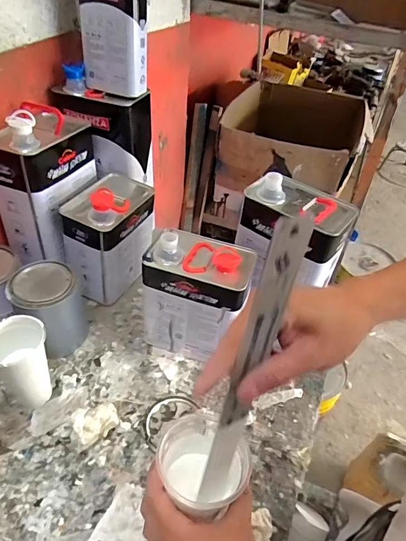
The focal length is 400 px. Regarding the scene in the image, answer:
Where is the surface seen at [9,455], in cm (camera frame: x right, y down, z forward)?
(-27.0, 25.9, 56.2)

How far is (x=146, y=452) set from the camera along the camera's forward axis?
1.876 feet

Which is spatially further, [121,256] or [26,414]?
[121,256]

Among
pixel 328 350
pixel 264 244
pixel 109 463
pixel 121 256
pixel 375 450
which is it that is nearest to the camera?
pixel 328 350

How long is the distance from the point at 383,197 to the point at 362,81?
784mm

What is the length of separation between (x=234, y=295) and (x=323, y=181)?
601 mm

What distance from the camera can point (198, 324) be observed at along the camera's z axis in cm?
64.8

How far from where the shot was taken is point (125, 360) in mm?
695

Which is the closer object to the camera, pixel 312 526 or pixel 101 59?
pixel 312 526

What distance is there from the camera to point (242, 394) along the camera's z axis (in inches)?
11.22

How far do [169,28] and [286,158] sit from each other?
40.6 centimetres

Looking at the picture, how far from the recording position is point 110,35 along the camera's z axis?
669mm

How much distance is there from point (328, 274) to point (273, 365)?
0.437m

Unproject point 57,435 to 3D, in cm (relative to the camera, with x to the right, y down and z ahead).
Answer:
(-21.2, 24.0, 58.6)

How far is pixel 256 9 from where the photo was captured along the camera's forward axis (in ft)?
2.856

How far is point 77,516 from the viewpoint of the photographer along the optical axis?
50.9cm

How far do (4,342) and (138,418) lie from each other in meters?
0.225

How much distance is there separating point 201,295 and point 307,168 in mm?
586

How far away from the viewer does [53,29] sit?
0.708m

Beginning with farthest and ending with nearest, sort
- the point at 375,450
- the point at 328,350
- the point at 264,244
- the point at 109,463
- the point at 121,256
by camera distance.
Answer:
the point at 375,450, the point at 121,256, the point at 264,244, the point at 109,463, the point at 328,350

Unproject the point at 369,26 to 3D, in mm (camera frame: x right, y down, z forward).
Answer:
(353, -517, 851)

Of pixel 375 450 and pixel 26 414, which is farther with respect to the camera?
pixel 375 450

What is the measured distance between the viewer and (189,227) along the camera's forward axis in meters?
1.266
